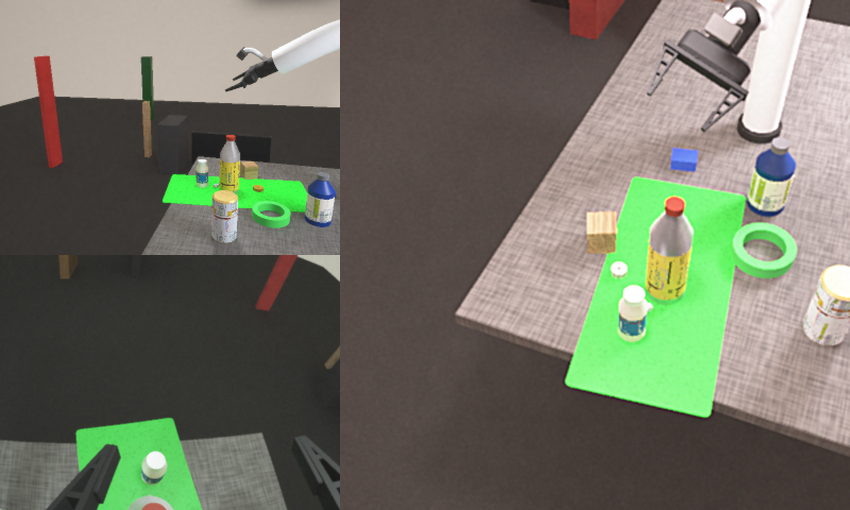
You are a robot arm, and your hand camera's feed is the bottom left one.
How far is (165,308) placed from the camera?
1823mm

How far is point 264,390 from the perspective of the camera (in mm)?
1441

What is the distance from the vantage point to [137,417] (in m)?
1.189

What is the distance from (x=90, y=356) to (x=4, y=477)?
108.8 cm

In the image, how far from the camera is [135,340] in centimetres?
153.6

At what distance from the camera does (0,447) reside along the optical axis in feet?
1.325

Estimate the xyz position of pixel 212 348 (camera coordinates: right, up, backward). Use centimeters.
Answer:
(30.3, 24.5, -161.3)

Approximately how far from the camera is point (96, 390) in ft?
4.096

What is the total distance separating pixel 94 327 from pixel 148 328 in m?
0.392

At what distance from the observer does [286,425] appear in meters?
1.290

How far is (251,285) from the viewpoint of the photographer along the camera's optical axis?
244.9 centimetres

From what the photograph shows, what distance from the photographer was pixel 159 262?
2.387 m

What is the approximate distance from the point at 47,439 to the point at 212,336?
4.298 feet

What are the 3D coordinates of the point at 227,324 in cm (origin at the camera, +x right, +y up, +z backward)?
(46.7, 48.2, -183.1)

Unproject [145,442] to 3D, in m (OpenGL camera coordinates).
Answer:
(-0.053, -0.125, -0.476)

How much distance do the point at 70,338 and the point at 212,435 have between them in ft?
3.604
